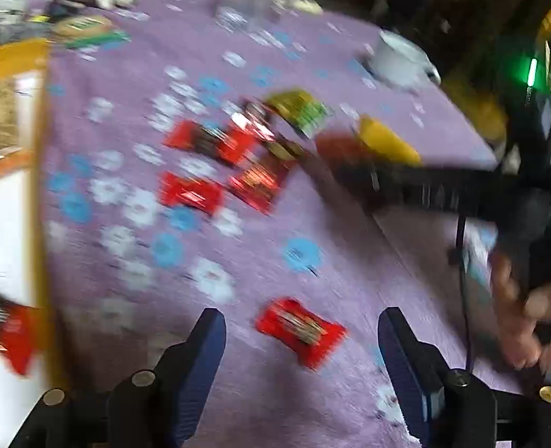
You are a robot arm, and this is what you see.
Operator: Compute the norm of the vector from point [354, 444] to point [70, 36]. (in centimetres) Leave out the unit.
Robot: 45.4
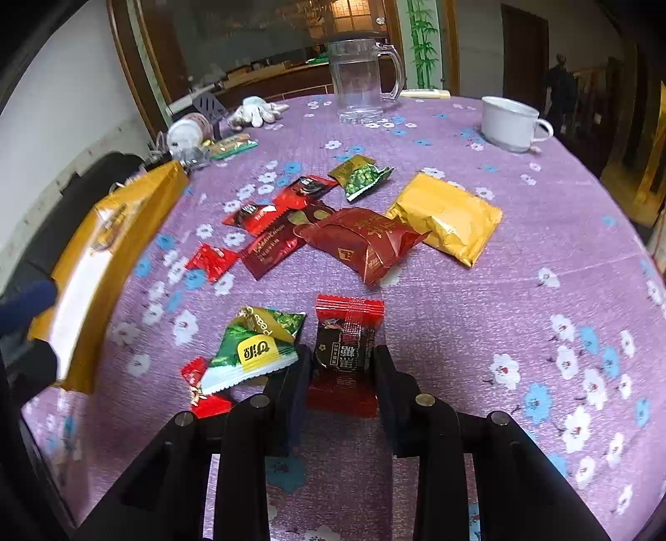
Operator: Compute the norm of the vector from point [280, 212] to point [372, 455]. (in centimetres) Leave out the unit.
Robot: 18.8
